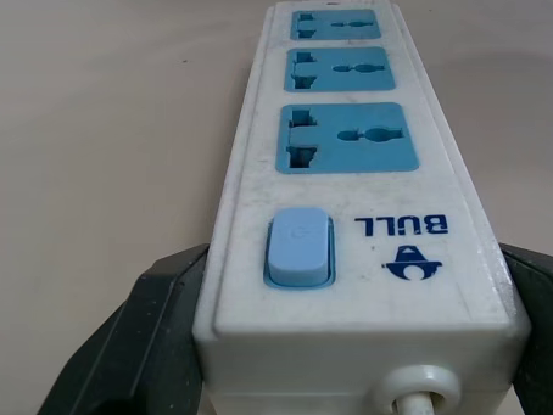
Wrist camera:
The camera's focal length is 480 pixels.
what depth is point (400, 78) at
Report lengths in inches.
5.8 in.

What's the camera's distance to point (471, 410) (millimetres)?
88 mm.

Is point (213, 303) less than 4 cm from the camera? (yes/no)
No.

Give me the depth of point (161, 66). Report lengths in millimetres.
229 mm.

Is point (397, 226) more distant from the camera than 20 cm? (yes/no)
No.

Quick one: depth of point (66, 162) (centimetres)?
17.1 cm.

